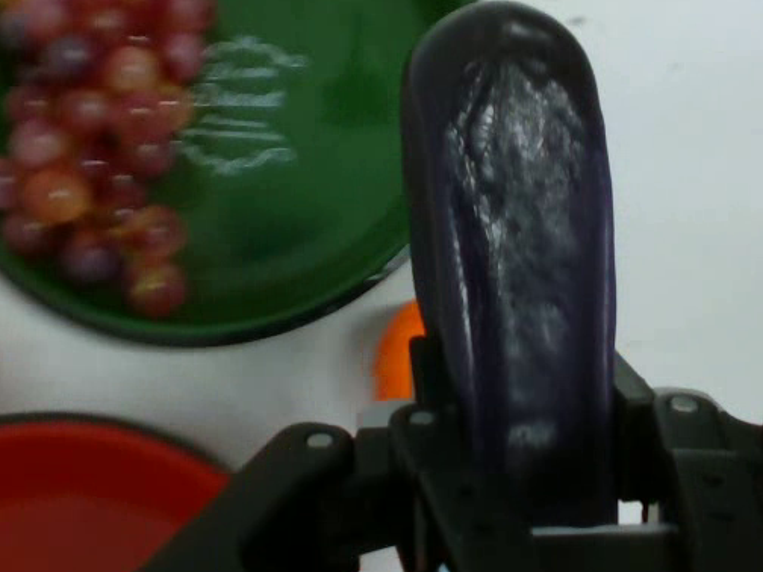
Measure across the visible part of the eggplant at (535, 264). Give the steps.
Real span ~ 3.8 cm
Edges: (414, 273), (613, 259)
Span in pixels = sqrt((613 - 414)**2 + (273 - 259)**2) = 199 px
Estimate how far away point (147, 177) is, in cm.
35.4
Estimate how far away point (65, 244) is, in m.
0.34
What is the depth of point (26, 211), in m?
0.33
